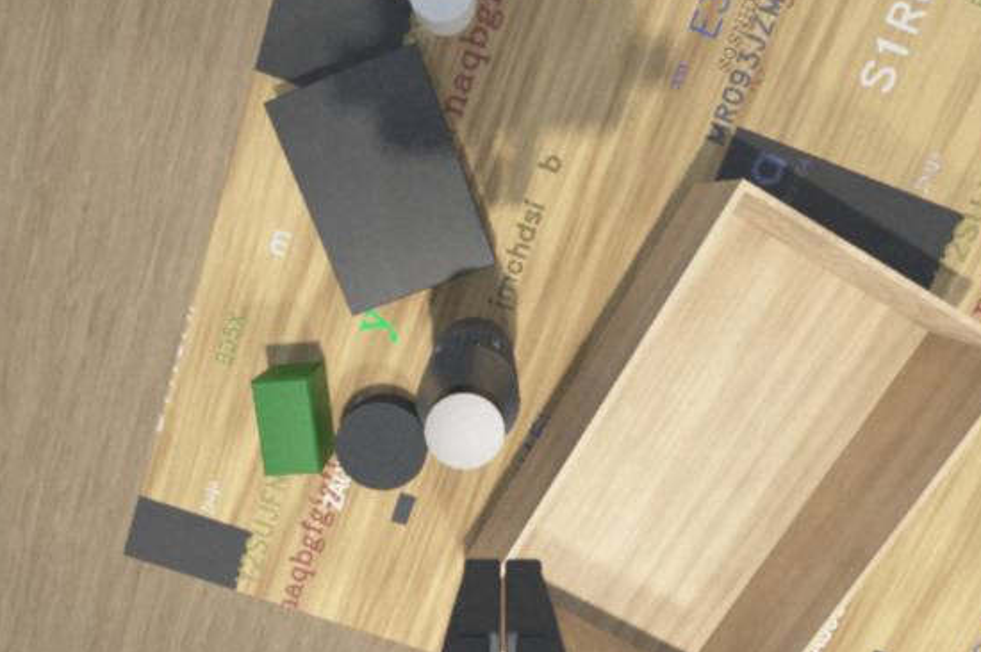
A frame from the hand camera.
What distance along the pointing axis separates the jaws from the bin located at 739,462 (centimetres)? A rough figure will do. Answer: 22 centimetres
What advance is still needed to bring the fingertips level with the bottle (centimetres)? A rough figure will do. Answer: 10 centimetres
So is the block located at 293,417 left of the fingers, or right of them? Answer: left
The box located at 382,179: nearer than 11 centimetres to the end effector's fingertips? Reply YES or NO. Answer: NO
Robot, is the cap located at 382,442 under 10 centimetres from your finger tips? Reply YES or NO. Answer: NO
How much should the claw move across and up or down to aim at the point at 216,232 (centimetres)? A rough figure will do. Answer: left by 15 centimetres and up by 7 centimetres
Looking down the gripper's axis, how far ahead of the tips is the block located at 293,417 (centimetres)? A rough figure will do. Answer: 18 centimetres
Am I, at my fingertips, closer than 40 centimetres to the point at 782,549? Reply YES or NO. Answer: YES
